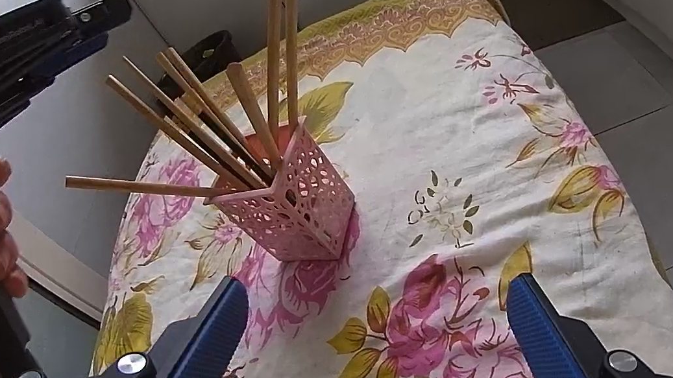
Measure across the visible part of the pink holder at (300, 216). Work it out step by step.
Actual size ≈ 9.2 cm
Opposite edges: (258, 243), (337, 171)
Size in pixels = √((337 − 258)² + (243 − 171)²) = 107 px
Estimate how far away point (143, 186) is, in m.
0.25
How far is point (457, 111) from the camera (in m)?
0.39
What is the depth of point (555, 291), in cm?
23.8
